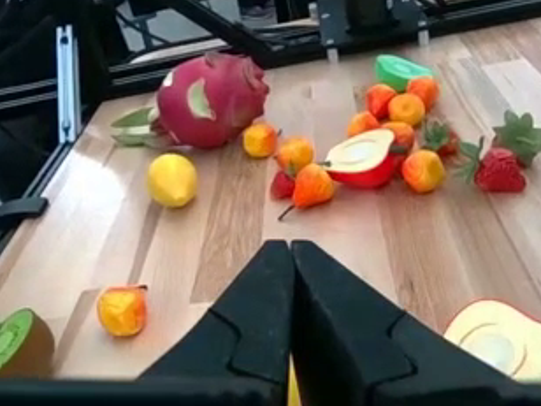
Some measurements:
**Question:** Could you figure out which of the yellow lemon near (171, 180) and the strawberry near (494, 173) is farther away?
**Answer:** The yellow lemon

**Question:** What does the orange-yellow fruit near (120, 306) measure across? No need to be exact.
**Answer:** 0.03 m

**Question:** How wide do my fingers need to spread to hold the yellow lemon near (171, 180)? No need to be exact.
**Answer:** 0.04 m

